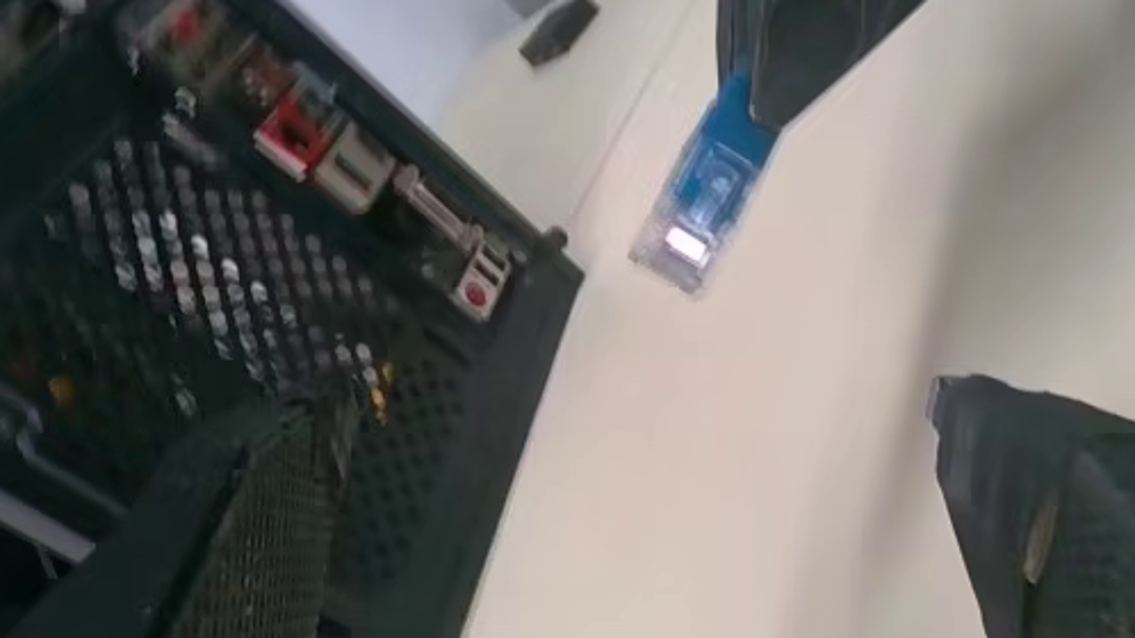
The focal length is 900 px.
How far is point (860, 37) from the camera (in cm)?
12.4
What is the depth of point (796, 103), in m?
0.126
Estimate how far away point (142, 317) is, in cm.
23.0
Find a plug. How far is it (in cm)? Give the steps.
Location: (696, 208)
Opposite edges: (662, 273), (746, 114)
Apparent span = √((746 - 662)² + (273 - 114)²) = 180 px
True span ≈ 2.6 cm
Depth = focal length × true span / apparent span = 900 × 2.6 / 180 = 13.0 cm
